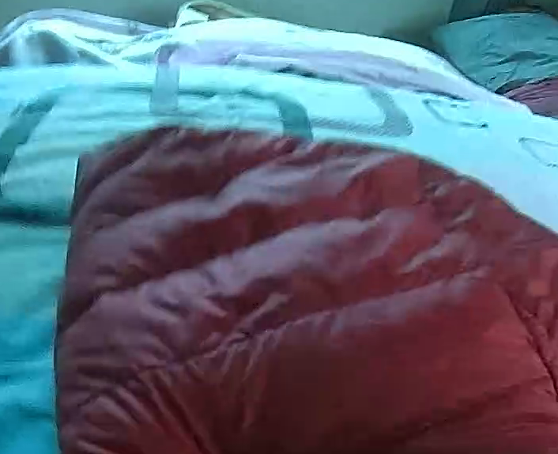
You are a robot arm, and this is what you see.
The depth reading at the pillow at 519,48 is 63 inches.
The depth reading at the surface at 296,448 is 6 inches.
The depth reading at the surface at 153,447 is 6 inches.
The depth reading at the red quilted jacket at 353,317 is 7 inches.
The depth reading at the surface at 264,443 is 6 inches.
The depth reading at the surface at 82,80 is 23 inches.
